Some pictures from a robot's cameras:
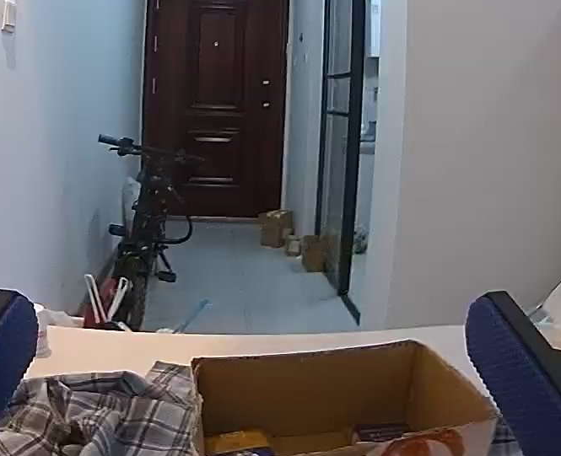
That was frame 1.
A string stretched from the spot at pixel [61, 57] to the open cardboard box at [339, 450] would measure 1.92 meters.
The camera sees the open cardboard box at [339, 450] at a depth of 0.32 meters.
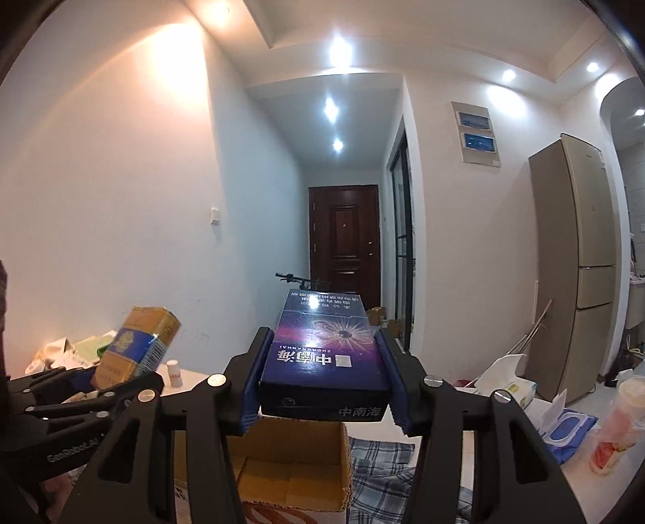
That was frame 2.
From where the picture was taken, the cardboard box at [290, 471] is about 0.25 meters away.
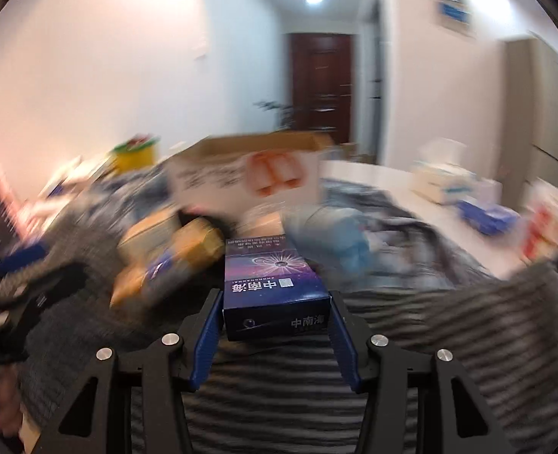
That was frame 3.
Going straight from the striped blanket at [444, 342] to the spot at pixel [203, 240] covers 0.17 meters.
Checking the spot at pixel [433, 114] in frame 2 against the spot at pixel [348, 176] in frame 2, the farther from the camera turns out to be the spot at pixel [348, 176] in frame 2.
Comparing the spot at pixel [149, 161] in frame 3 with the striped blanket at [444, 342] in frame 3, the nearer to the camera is the striped blanket at [444, 342] in frame 3.
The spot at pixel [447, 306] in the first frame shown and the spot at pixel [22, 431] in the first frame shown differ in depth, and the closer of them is the spot at pixel [22, 431] in the first frame shown.
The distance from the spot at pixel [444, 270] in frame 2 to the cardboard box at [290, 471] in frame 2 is 1.45 meters.
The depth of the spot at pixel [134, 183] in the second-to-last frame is 0.73 meters.
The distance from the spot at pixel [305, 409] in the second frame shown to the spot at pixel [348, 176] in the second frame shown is 4.32 meters.
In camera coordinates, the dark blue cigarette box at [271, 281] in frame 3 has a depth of 0.12 meters.
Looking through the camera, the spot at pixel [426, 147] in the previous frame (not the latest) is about 1.39 meters away.
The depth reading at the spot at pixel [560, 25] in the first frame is 1.70 meters.
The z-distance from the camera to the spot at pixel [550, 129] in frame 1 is 1.79 meters.
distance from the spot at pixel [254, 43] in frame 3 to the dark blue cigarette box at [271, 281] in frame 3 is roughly 2.66 meters
